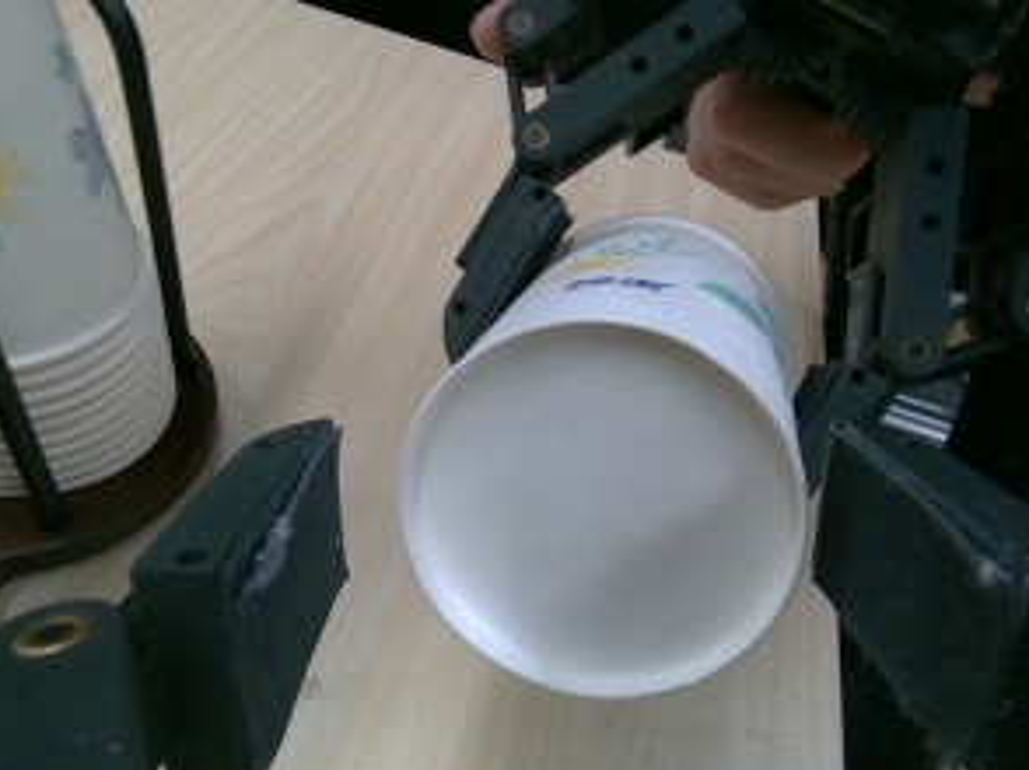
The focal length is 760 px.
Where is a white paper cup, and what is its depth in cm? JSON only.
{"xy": [603, 484], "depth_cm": 10.0}
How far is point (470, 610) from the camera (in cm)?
10.9
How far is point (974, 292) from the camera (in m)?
0.14
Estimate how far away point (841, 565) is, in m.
0.10
